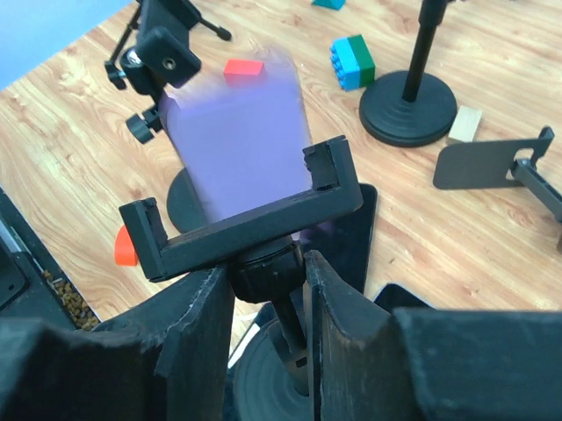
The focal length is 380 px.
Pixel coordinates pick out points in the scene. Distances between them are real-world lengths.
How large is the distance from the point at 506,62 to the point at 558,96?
0.249ft

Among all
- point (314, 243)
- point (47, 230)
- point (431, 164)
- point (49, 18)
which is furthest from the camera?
point (49, 18)

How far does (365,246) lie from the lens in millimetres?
370

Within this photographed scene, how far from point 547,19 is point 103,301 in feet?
2.133

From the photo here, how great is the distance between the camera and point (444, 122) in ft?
1.369

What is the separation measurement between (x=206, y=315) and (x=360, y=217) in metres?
0.321

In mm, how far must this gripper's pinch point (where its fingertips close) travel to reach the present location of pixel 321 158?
46

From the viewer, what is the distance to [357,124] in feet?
1.491

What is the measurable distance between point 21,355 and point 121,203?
449mm

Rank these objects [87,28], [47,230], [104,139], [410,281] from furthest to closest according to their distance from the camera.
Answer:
1. [87,28]
2. [104,139]
3. [47,230]
4. [410,281]

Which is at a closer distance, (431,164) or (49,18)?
(431,164)

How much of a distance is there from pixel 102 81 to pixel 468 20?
53.5 centimetres

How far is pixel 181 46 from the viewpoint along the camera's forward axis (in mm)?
228

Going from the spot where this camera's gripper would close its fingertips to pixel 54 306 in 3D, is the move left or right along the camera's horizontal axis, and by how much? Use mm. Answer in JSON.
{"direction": "left", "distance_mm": 235}

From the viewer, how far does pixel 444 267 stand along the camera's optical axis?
357 millimetres

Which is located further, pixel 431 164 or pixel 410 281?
pixel 431 164

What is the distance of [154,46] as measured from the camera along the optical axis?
22.3 centimetres

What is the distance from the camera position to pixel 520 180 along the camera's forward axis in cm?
35.7

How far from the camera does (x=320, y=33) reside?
21.36 inches

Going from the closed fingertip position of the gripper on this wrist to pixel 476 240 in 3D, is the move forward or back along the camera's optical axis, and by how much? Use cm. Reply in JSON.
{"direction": "forward", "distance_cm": 21.5}

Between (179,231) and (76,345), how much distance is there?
1.285 ft

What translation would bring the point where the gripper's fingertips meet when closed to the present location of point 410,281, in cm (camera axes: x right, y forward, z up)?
(12.7, 20.6, -5.1)

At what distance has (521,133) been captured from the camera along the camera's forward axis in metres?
0.415

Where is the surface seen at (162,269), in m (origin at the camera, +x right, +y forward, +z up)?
(-0.034, 0.109, -0.017)

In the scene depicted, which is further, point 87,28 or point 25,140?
point 87,28

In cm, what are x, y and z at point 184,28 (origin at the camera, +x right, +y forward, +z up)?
(-7.0, 27.3, 13.3)

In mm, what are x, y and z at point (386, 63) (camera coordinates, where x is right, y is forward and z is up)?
(141, 496, 195)
